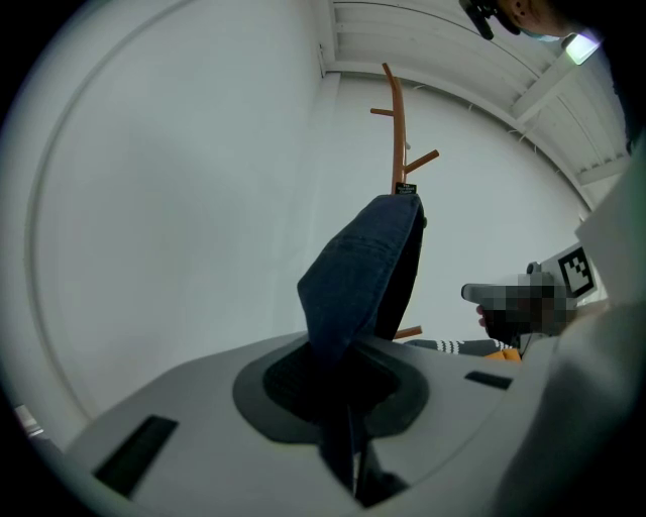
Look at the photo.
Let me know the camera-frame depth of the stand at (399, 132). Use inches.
Estimated at 12.0 in.
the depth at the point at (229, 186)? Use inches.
Around 16.9 in.
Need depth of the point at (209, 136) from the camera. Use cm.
Its depth is about 30.0 cm.
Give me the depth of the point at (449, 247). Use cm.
It's about 78.4 cm away.
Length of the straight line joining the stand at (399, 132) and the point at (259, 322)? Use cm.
They're about 95.5 cm apart.
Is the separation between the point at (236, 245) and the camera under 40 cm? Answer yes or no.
No
